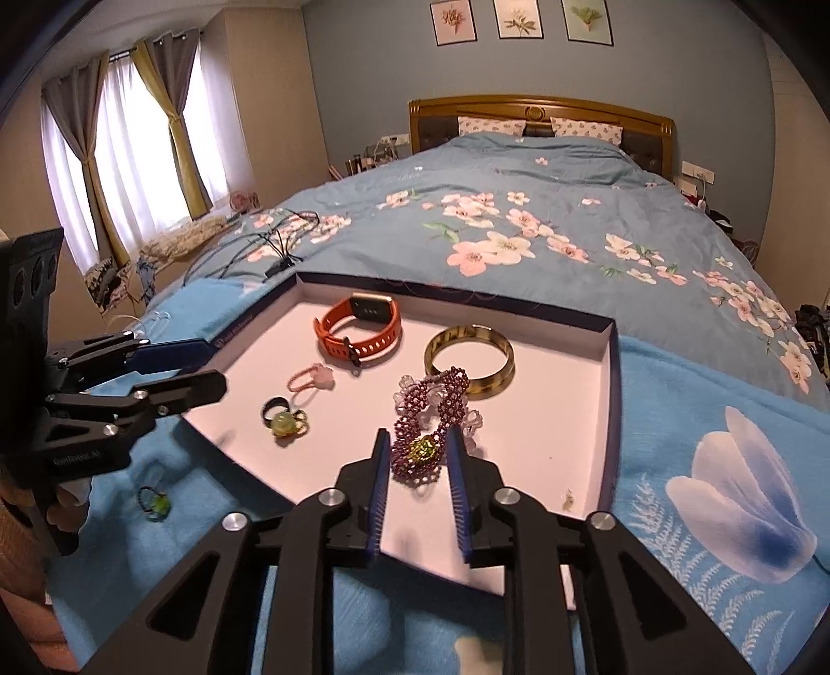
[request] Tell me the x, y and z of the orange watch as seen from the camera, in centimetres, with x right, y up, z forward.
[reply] (-3.6, 4.2, 25.6)
